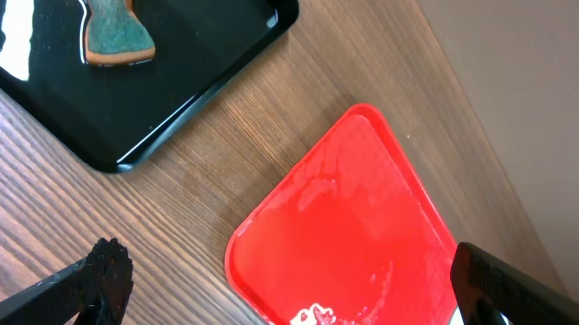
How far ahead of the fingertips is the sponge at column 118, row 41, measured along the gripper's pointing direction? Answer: about 210 mm
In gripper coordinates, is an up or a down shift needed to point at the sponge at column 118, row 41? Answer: up
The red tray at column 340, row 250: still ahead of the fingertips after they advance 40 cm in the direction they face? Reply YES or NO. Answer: NO
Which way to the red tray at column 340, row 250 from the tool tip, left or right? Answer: right
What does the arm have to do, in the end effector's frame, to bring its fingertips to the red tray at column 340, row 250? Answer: 67 mm right, 245 mm down and 259 mm forward
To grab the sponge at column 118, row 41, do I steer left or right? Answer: left
